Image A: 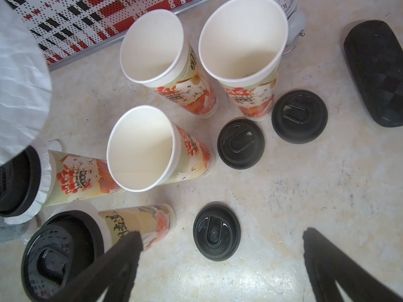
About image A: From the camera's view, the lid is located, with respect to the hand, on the right.
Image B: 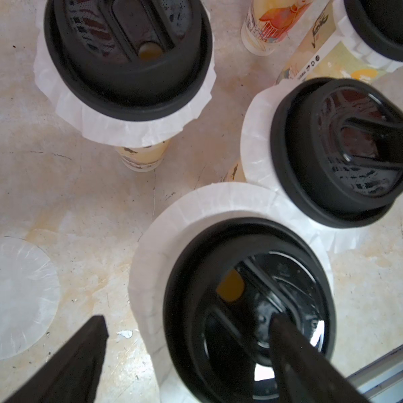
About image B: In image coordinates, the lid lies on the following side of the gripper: left.
